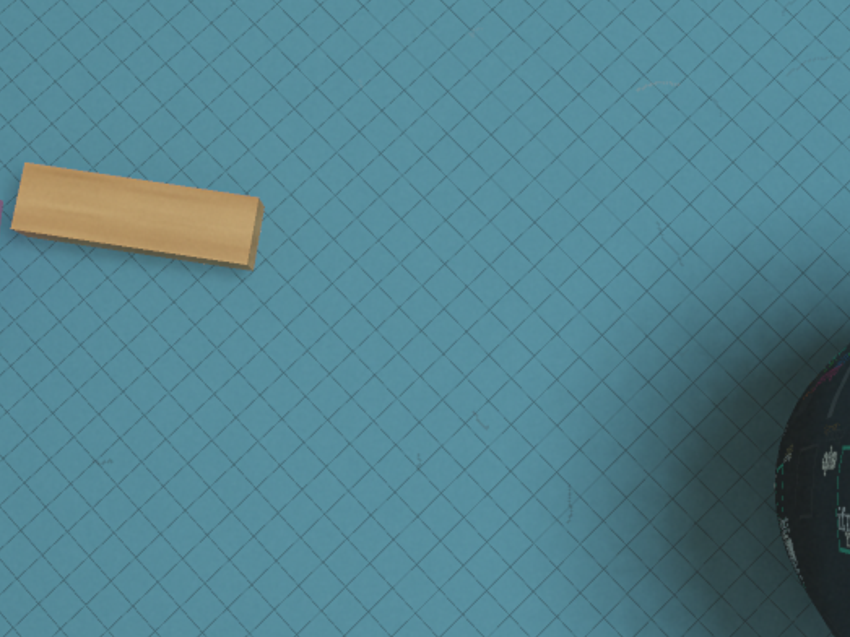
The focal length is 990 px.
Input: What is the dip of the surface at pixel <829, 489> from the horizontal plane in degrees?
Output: 82
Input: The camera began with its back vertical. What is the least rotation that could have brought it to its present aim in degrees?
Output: 85
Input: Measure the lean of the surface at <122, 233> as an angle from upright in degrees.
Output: 90
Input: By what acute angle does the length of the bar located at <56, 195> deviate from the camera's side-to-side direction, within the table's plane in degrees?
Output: 8
